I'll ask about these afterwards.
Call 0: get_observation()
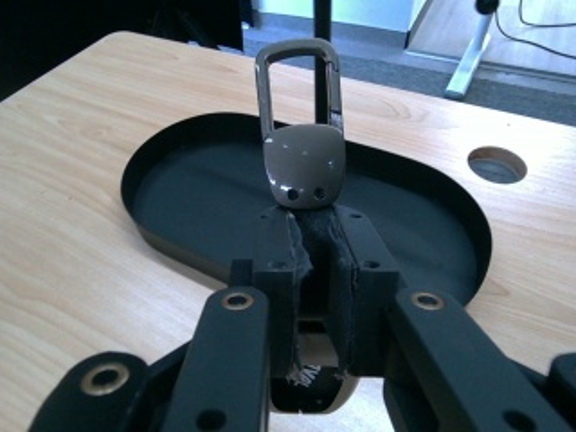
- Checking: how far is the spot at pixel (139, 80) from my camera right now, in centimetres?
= 48.2
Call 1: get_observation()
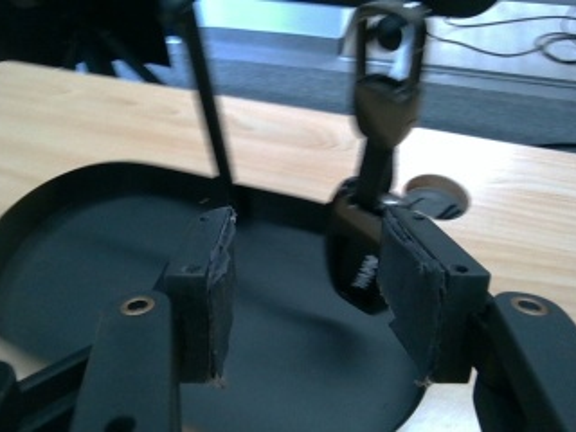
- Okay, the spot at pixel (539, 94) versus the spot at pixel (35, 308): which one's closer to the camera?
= spot at pixel (35, 308)
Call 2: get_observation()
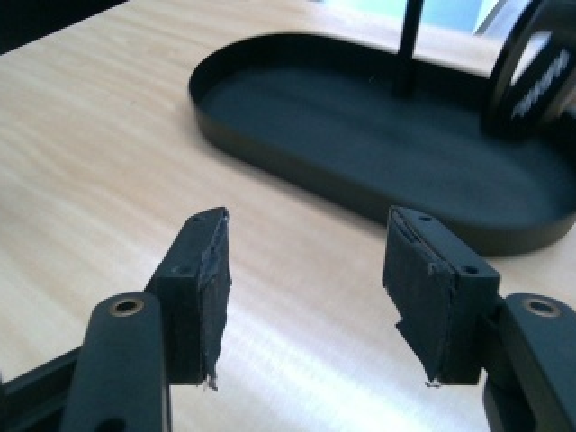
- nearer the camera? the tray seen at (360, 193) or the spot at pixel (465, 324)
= spot at pixel (465, 324)
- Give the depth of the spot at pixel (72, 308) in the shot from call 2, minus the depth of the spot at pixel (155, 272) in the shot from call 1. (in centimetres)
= -5.9
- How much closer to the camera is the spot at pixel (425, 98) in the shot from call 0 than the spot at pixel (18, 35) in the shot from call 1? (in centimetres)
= 72.2
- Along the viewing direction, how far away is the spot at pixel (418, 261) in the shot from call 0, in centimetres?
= 29.5
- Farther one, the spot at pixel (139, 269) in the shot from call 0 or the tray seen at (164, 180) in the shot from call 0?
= tray seen at (164, 180) in the shot from call 0
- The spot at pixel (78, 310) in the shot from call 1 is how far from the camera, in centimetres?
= 25.3
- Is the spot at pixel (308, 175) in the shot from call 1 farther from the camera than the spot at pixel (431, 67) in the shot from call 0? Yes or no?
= No
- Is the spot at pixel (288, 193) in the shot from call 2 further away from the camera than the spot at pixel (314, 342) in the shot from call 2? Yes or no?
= Yes
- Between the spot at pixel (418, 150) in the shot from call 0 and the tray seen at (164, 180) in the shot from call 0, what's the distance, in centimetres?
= 24.2
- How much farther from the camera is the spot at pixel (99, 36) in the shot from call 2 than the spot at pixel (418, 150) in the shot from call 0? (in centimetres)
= 6.8
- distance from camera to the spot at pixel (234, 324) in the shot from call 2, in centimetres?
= 20.4
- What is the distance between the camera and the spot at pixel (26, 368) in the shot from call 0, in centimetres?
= 25.6
